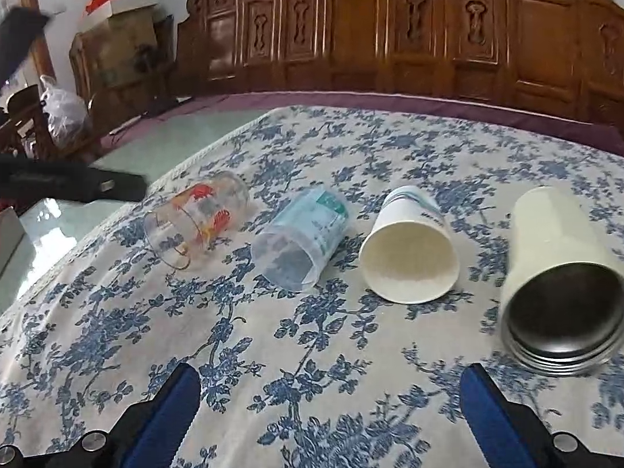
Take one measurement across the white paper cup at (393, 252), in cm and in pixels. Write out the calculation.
Actual span ≈ 6.8 cm
Opposite edges: (359, 265), (448, 232)
Span in pixels = √((448 − 359)² + (265 − 232)²) = 95 px
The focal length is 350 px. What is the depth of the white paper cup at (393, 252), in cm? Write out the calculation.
Distance = focal length × actual span / span in pixels = 350 × 6.8 / 95 = 25.1 cm
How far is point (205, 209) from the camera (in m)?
0.32
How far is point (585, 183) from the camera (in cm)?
37.8
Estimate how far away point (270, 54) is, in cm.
134.1
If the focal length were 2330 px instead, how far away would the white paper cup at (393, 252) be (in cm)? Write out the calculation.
Distance = focal length × actual span / span in pixels = 2330 × 6.8 / 95 = 166.8 cm
